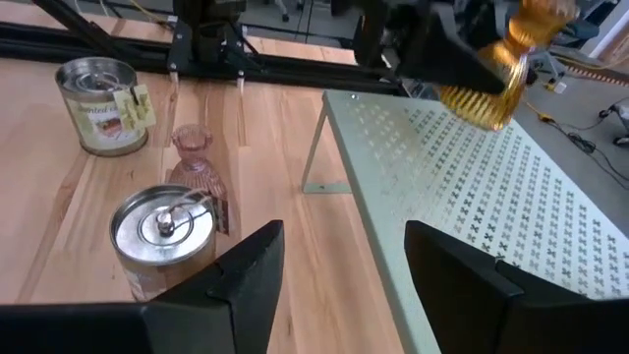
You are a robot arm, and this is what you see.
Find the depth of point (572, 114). around 293.4 centimeters
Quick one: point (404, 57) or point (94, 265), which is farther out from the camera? point (94, 265)
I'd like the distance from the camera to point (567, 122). around 279.4 centimeters
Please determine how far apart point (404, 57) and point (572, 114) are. around 355.1 centimeters
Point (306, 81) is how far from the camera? around 59.9 centimeters
